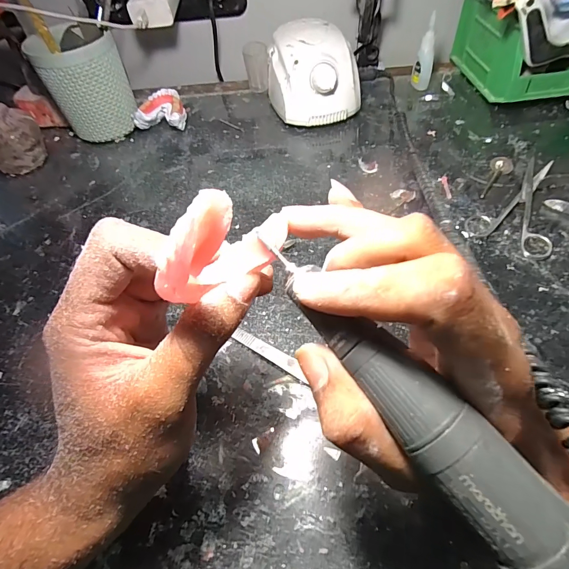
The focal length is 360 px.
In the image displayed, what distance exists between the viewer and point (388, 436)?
0.123m

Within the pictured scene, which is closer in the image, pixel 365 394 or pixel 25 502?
pixel 365 394

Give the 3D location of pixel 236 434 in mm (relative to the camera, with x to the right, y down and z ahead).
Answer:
(-33, 102, 245)

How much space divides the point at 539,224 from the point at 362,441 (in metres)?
0.323

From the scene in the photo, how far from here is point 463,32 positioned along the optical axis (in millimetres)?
509

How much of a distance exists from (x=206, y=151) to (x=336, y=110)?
0.168 meters

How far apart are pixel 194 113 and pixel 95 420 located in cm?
46.3

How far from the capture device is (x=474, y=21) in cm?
48.2

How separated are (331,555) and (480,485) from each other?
14.2cm

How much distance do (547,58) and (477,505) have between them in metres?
0.485

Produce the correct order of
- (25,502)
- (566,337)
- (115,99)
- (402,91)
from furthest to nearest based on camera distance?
(402,91)
(115,99)
(566,337)
(25,502)

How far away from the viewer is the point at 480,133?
0.427m

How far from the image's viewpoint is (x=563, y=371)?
0.255m

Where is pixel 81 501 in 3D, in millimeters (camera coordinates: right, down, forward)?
(-85, 91, 151)

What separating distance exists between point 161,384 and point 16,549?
0.098m

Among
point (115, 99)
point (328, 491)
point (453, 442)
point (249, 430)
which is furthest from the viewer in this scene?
point (115, 99)

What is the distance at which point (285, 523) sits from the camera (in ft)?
0.703

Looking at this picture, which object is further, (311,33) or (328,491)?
(311,33)

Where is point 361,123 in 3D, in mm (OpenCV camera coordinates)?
(97, -205, 457)

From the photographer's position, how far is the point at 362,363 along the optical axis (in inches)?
4.80

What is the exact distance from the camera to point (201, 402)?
0.259m

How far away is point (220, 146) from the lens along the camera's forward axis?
0.447 metres

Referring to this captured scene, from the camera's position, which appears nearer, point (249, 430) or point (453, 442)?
point (453, 442)
